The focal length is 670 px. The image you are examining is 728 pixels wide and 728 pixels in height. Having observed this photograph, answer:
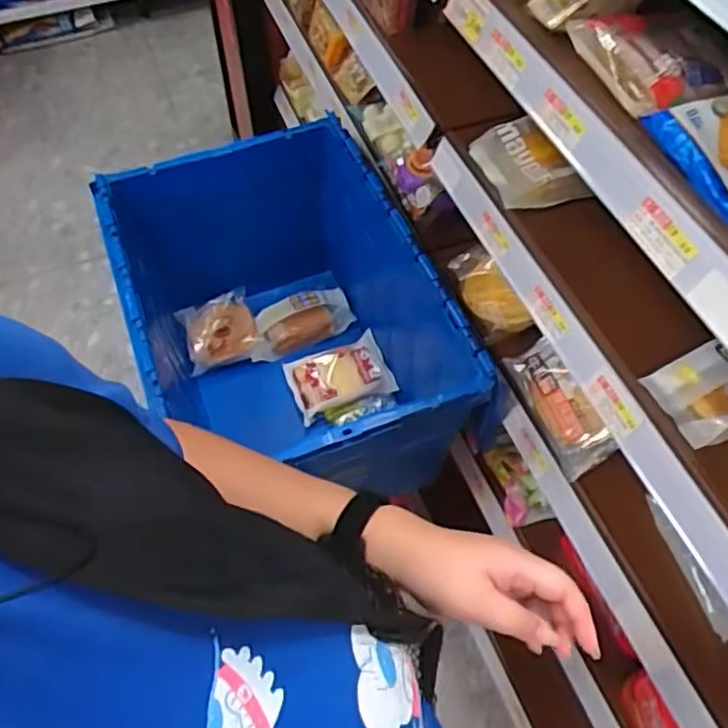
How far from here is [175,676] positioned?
0.841 ft

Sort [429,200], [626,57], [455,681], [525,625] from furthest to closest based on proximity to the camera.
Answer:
1. [455,681]
2. [429,200]
3. [626,57]
4. [525,625]

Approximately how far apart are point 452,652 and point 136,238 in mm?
1017

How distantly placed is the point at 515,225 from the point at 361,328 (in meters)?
0.551

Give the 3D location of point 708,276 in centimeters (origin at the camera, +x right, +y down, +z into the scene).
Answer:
(25.3, -6.4, 49.5)

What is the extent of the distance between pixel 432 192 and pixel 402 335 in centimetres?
30.4

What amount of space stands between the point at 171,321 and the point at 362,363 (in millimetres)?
384

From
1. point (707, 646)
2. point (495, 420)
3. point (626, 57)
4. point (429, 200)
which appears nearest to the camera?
point (626, 57)

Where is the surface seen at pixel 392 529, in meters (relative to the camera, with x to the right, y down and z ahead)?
(0.021, 0.121, 0.491)

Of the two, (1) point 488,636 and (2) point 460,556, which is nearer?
(2) point 460,556

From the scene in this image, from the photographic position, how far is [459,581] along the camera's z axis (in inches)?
18.48

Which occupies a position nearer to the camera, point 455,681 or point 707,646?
point 707,646

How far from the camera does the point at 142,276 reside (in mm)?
1136

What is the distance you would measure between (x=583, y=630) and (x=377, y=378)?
742 millimetres

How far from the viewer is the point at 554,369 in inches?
34.41

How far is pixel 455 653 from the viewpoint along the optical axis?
4.559ft

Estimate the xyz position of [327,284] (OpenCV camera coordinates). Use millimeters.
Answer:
(-76, -164, 1394)

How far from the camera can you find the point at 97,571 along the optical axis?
25.0cm

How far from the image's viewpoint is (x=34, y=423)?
0.864 ft

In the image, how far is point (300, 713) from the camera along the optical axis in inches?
11.37

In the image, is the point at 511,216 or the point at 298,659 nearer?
the point at 298,659

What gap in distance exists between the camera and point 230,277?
48.13 inches

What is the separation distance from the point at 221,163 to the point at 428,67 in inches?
15.15
